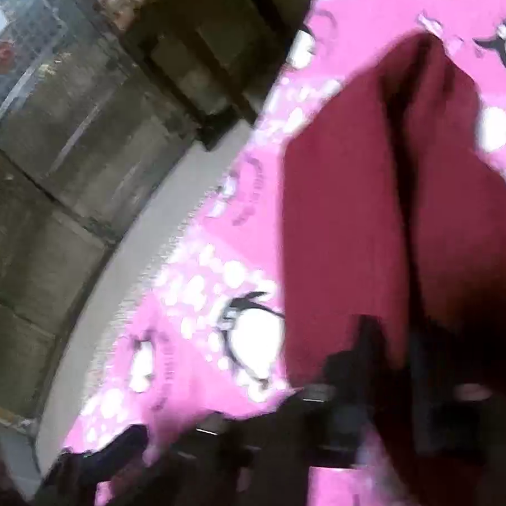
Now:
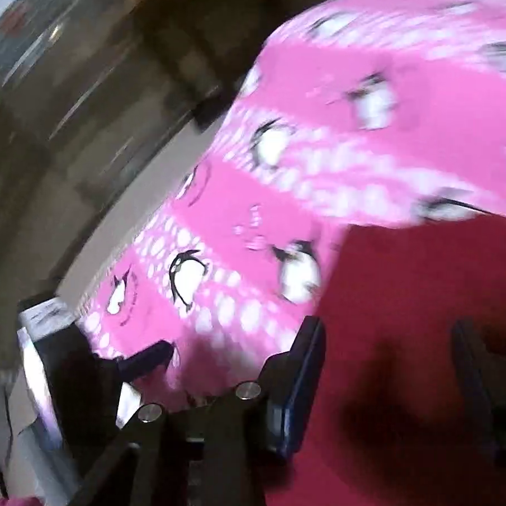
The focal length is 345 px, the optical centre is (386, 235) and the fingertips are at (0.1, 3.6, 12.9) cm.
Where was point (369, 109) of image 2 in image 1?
out of view
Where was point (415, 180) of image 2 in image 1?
out of view
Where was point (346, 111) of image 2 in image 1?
[485, 64]
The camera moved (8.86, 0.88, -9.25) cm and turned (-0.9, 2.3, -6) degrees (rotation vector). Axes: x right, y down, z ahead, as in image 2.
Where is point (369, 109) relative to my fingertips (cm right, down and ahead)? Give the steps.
Match in image 1: out of view, so can't triangulate
Depth by eye ≈ 24.8 cm
Right of the camera ≈ -1.3 cm
Down from the camera ≈ -9.5 cm
From the fingertips = (right, down, depth) - fingertips = (-1.3, -9.5, 24.8) - (0.1, 3.6, 12.9) = (-1.4, -13.1, 11.9) cm
Would closing now pinch that exact spot? no
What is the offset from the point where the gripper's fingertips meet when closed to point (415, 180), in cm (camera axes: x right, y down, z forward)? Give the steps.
Match in image 1: out of view, so can't triangulate
Depth by eye ≈ 22.5 cm
Right of the camera = (x - centre x) · depth / focal length = (415 - 386) · 22.5 / 345 = 1.9 cm
Down from the camera = (y - centre y) · depth / focal length = (180 - 235) · 22.5 / 345 = -3.6 cm
From the fingertips = (right, down, depth) - fingertips = (1.9, -3.6, 22.5) - (0.1, 3.6, 12.9) = (1.8, -7.2, 9.6) cm
Would closing now pinch that exact spot? no
